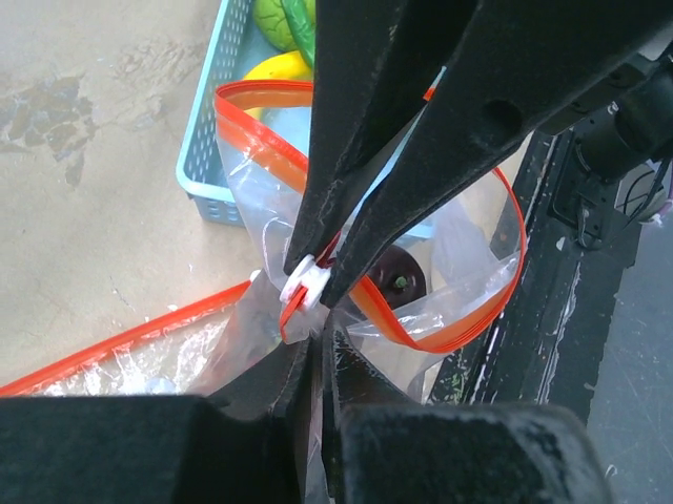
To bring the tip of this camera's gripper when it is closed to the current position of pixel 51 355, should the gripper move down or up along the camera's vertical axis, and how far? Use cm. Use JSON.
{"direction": "down", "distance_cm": 5.2}

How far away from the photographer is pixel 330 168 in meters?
0.094

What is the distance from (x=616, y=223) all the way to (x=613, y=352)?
14.9 cm

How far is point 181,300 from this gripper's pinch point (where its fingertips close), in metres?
0.232

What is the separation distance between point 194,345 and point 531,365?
0.307 m

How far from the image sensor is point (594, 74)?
0.051 meters

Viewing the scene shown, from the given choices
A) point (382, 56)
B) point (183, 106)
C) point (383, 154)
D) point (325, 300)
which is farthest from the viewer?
point (183, 106)

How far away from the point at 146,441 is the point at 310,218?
0.268 ft

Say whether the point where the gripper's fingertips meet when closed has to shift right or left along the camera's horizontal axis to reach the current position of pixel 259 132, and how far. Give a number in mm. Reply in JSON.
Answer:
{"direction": "left", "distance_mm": 20}

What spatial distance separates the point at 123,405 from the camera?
33mm

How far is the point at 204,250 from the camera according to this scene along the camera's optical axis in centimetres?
35.9

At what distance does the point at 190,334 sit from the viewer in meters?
0.334

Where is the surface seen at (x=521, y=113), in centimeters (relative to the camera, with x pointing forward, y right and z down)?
(6.2, 2.7, -2.2)

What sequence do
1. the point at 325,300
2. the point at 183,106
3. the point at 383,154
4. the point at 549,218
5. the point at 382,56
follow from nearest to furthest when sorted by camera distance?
1. the point at 382,56
2. the point at 383,154
3. the point at 325,300
4. the point at 183,106
5. the point at 549,218

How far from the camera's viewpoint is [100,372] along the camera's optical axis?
31.1 centimetres

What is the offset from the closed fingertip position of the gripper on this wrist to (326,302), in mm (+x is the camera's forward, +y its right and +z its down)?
(-23, 3, -10)

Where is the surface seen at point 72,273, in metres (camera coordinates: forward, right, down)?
(0.330, -0.220, 0.015)

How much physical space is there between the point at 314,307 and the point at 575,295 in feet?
1.259

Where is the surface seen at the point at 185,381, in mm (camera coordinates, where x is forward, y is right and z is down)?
(321, -123, 100)

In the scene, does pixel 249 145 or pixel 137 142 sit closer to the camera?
pixel 249 145

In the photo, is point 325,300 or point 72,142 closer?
point 325,300

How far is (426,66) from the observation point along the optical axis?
75mm

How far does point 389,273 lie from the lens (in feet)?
0.907

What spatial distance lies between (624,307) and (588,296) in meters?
0.043

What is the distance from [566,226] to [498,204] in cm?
8.0

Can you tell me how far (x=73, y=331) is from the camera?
317mm

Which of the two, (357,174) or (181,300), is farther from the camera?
(181,300)
